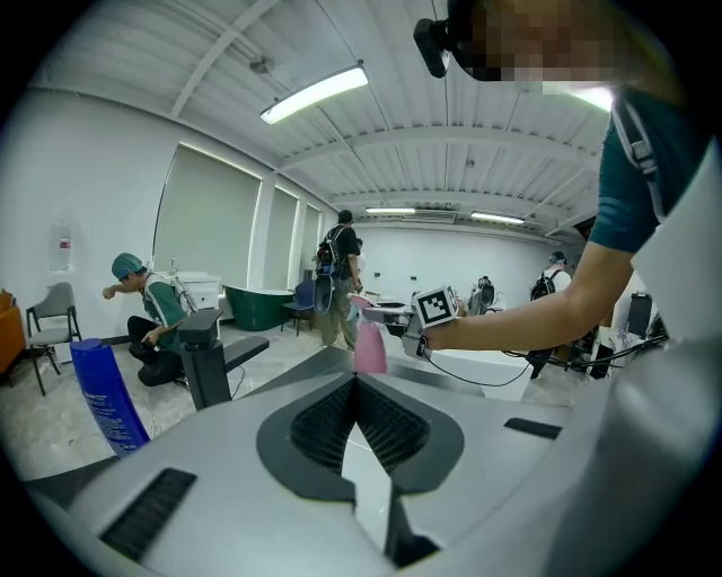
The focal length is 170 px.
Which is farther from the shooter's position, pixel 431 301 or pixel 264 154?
pixel 264 154

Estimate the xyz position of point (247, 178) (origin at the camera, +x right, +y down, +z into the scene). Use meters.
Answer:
(-1.977, -1.947, 2.398)

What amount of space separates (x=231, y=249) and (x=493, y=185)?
4863 mm

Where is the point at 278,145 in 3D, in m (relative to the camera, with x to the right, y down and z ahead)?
(-1.339, -2.354, 2.172)

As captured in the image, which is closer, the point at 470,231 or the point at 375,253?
the point at 470,231

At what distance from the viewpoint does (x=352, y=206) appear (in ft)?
14.840

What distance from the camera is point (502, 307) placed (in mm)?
3824

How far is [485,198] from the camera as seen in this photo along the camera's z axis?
2.774 metres

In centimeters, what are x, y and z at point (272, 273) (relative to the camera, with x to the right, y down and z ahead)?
(-184.8, -31.7, 339.9)

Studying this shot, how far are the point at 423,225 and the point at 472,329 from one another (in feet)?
15.206

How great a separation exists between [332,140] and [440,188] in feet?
7.609

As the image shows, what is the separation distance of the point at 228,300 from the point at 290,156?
2.652m

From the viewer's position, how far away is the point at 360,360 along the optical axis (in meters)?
0.409

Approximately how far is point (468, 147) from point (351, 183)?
8.021 feet

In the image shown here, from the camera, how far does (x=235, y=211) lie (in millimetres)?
2368

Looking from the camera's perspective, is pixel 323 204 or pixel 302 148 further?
pixel 323 204

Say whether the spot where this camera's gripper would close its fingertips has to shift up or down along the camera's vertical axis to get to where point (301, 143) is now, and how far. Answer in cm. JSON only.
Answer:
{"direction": "up", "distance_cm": 236.4}

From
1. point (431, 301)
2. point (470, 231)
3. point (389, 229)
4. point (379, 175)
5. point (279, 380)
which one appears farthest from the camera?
point (389, 229)

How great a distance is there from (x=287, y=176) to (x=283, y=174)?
0.090 m

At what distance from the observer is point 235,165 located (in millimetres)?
2074

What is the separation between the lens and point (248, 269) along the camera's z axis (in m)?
2.848

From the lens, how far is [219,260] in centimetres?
230.0

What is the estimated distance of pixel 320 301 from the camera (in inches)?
76.67

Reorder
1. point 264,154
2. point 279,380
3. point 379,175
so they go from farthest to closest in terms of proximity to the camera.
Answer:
point 379,175 > point 264,154 > point 279,380

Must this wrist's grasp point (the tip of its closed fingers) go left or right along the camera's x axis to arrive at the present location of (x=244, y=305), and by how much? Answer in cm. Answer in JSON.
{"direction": "left", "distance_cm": 167.4}

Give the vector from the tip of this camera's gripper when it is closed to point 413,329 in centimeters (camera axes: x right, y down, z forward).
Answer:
(10.1, 3.1, 22.1)

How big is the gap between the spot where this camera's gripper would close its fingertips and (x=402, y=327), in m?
0.296
